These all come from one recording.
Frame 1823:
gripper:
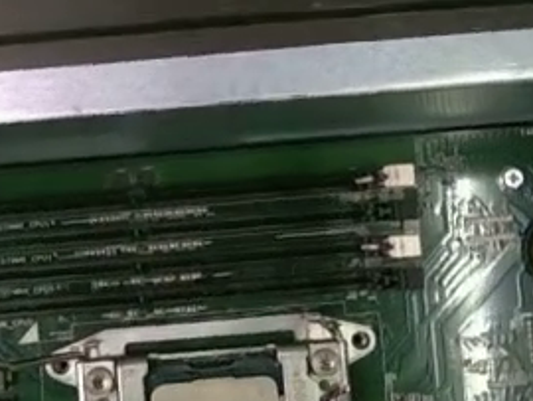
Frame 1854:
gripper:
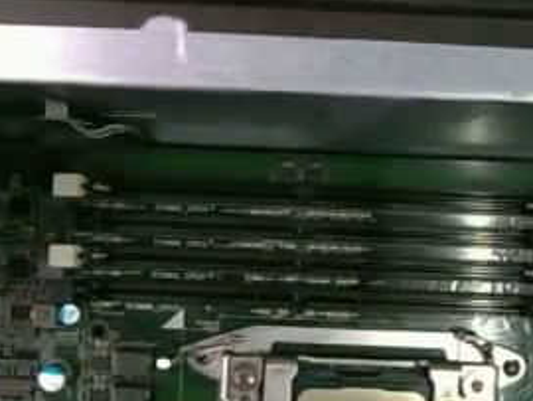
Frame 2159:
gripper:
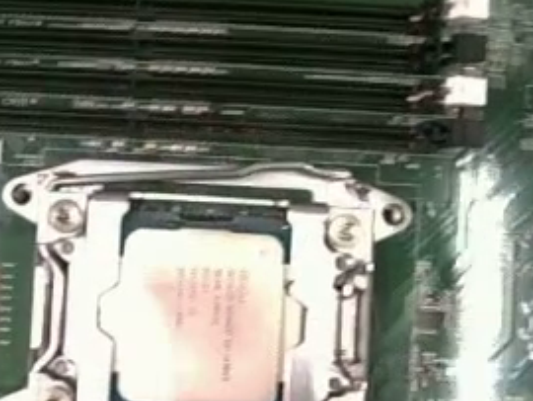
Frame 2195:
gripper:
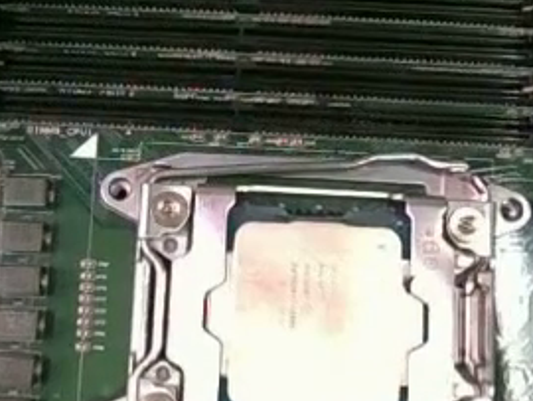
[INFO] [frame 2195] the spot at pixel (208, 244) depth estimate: 0.18 metres
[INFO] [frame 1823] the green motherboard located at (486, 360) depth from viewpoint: 0.25 metres
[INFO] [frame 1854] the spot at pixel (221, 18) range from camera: 0.09 metres
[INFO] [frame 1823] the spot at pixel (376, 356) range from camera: 0.25 metres
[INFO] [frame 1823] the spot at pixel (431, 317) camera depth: 0.25 metres
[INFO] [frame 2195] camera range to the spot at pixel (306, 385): 0.18 metres
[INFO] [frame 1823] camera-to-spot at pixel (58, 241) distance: 0.24 metres
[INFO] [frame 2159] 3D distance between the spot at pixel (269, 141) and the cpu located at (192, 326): 0.05 metres
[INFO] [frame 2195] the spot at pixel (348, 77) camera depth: 0.19 metres
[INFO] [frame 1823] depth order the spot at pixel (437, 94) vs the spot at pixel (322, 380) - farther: the spot at pixel (322, 380)
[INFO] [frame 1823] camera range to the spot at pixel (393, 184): 0.23 metres
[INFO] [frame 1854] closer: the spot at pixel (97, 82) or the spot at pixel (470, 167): the spot at pixel (97, 82)
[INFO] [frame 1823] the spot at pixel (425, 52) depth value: 0.10 metres
